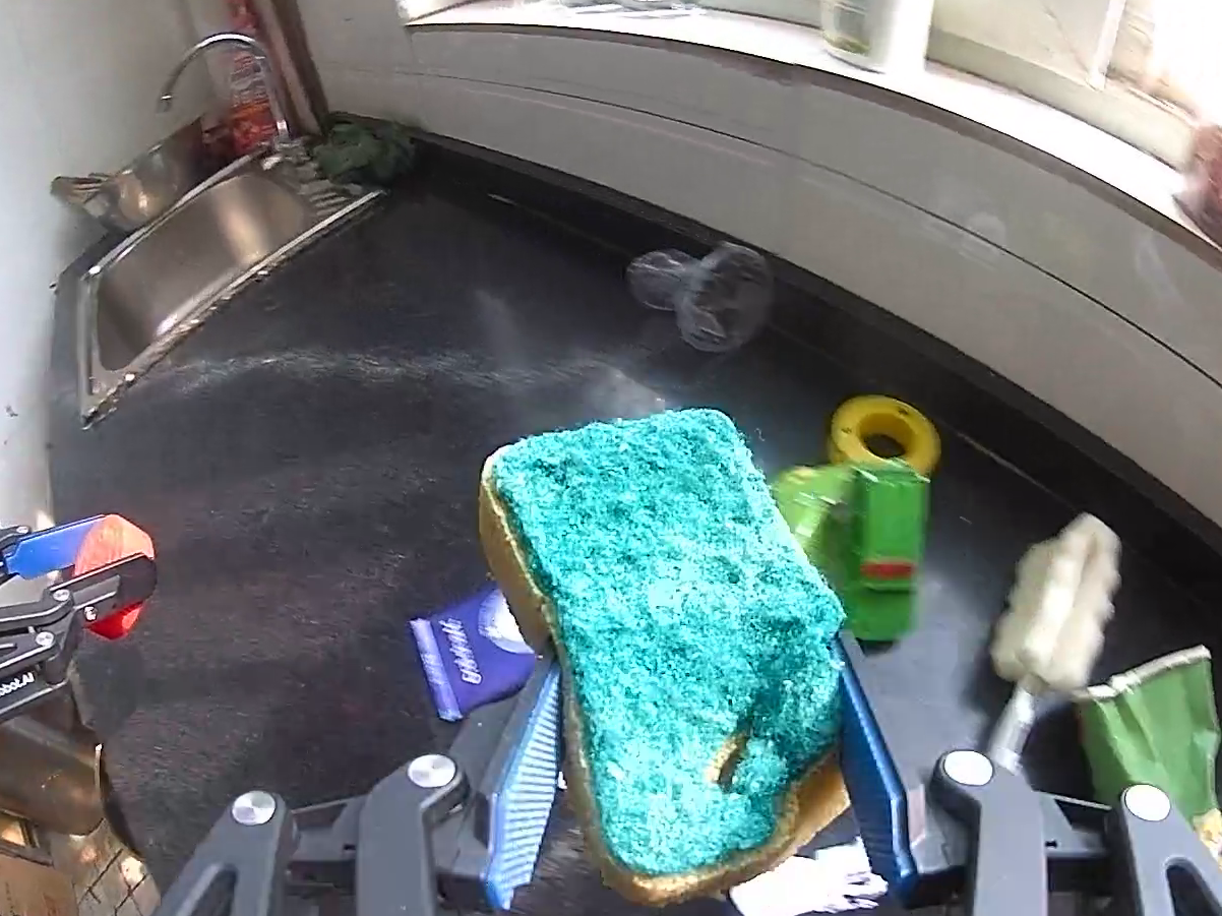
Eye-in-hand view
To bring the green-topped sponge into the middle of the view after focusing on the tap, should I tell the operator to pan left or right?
right
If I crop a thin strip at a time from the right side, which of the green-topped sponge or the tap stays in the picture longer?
the tap
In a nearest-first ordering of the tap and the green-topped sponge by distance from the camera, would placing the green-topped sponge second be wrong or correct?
wrong
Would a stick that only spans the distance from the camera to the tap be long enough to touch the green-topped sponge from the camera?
yes
